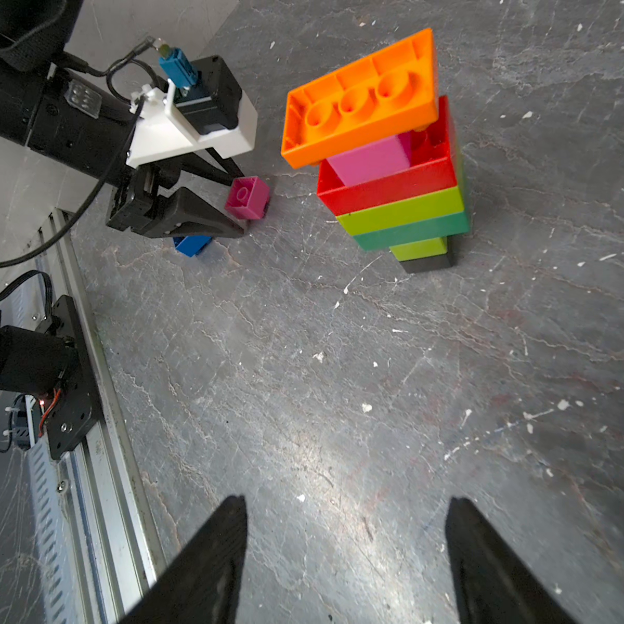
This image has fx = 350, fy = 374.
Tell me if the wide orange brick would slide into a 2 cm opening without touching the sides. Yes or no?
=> no
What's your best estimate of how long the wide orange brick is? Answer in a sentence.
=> A ruler laid along the wide orange brick would read about 6.5 cm.
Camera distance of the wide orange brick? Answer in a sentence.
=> From the viewpoint of this photo, the wide orange brick is 13.5 cm away.
